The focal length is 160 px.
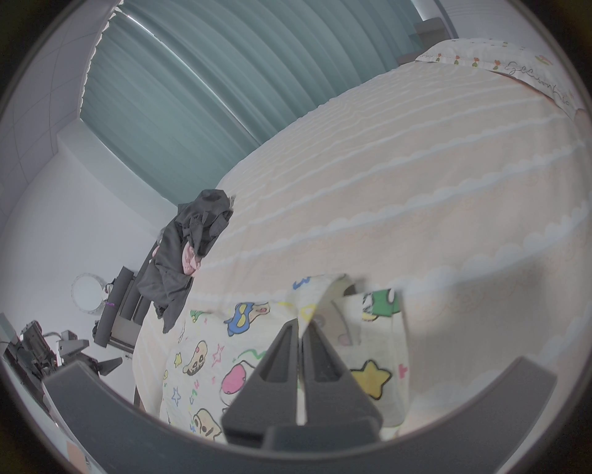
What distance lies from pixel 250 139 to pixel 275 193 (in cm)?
125.0

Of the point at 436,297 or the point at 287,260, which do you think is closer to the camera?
the point at 436,297

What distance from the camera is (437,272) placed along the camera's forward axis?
9.0cm

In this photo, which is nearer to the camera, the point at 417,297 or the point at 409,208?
the point at 417,297

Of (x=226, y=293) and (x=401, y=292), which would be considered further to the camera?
(x=226, y=293)

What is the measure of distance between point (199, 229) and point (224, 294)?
266 mm

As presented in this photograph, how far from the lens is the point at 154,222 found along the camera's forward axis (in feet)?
5.621

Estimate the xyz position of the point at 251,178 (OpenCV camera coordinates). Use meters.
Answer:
(-0.166, -0.220, 0.566)

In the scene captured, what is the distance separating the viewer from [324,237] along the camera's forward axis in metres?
0.178

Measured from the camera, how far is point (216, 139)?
1.250 m

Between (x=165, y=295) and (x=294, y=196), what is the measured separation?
419mm

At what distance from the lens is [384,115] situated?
26.0 cm

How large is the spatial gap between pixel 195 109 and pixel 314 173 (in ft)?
5.025

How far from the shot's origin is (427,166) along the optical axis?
139 millimetres

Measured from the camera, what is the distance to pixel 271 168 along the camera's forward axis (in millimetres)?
479

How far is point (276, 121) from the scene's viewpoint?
1.118 m

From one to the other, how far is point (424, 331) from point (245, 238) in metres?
0.292

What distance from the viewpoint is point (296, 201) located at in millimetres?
260

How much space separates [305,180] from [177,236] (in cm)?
40.6

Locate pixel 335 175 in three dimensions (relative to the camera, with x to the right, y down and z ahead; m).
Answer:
(0.062, -0.097, 0.237)

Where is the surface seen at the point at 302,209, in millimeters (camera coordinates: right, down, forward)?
(10, -42, 237)

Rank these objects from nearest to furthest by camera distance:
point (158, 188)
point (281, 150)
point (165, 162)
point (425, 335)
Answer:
point (425, 335), point (281, 150), point (165, 162), point (158, 188)

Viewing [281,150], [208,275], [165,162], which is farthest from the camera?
[165,162]
